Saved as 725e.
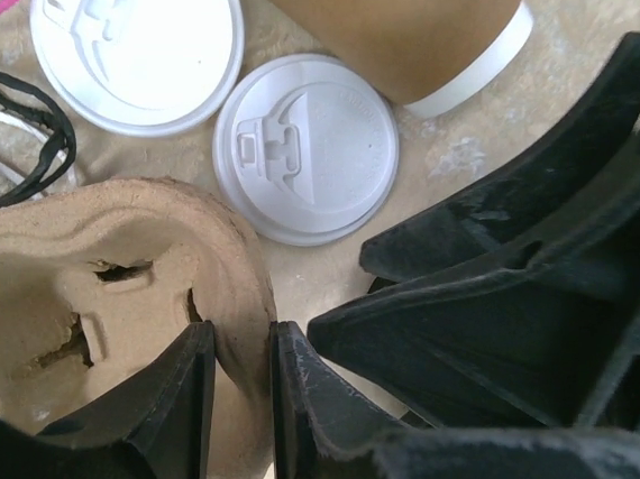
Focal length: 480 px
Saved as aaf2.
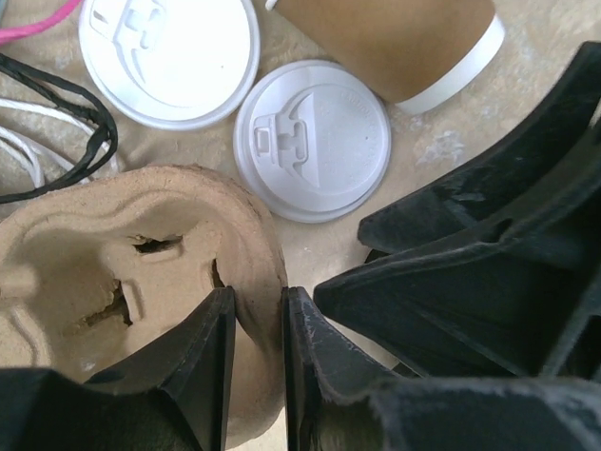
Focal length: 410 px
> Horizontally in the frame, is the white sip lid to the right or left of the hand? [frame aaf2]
Left.
